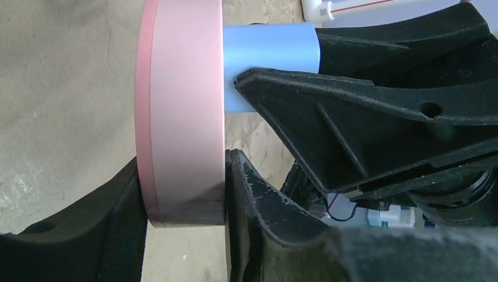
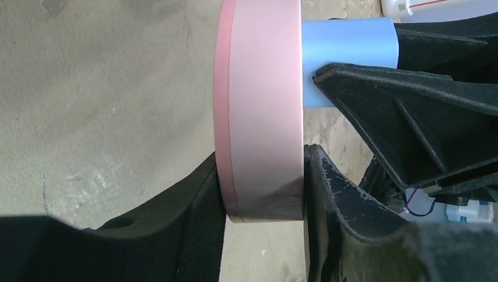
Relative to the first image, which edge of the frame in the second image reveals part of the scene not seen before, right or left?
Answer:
Left.
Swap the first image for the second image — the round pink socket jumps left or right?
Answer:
Right.
